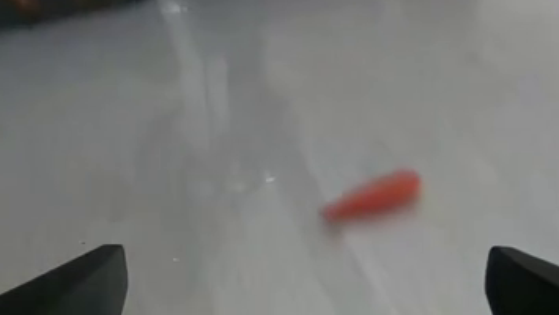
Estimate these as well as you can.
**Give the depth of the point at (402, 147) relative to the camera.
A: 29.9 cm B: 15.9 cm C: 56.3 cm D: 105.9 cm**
A

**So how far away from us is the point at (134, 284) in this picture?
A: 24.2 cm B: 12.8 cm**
A

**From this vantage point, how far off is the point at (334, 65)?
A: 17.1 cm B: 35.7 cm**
B

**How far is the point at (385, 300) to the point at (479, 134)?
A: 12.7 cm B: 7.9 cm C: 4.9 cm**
A

